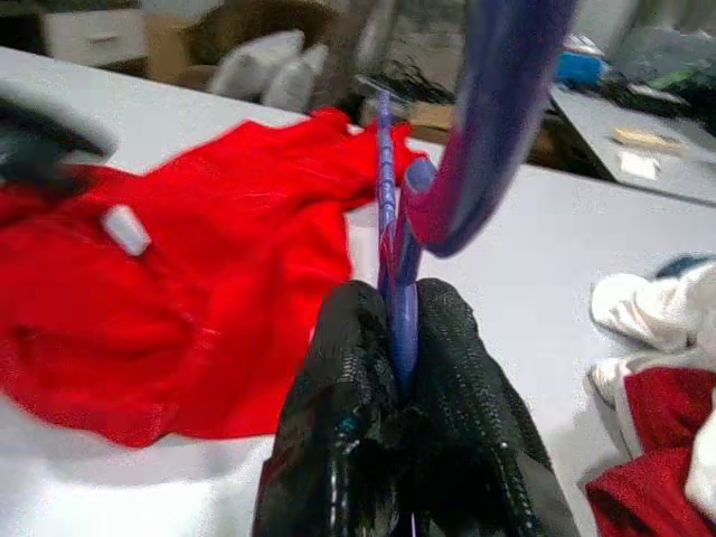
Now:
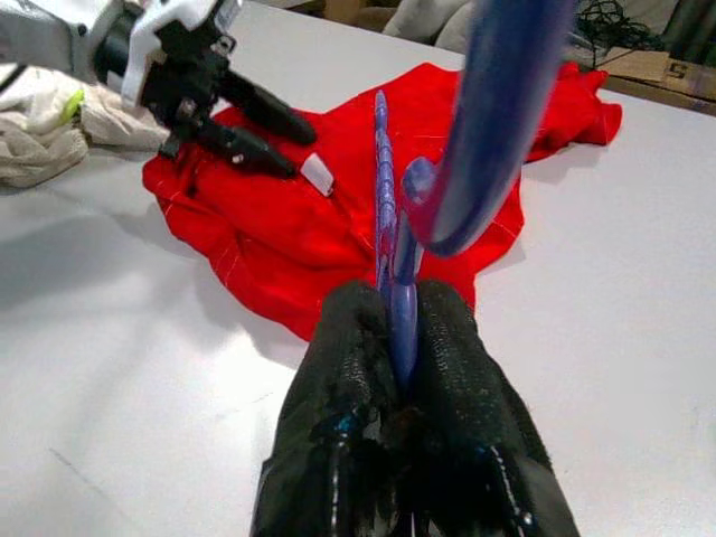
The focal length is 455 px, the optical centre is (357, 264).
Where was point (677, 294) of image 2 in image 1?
[494, 319]
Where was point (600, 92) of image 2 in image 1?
[409, 141]
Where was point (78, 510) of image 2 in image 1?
out of view
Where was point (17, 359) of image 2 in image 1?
out of view
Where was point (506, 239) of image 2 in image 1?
hidden
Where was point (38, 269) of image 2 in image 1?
out of view
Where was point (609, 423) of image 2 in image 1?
hidden
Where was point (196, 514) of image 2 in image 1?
out of view
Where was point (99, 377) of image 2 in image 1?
out of view
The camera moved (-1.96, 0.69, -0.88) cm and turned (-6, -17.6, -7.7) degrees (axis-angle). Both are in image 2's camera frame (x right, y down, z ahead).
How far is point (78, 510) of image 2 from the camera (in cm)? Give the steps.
Same point in image 1: out of view, so can't triangulate
Depth by eye: about 18.4 cm
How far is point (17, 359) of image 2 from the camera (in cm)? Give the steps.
Same point in image 1: out of view, so can't triangulate
Depth by eye: about 23.4 cm
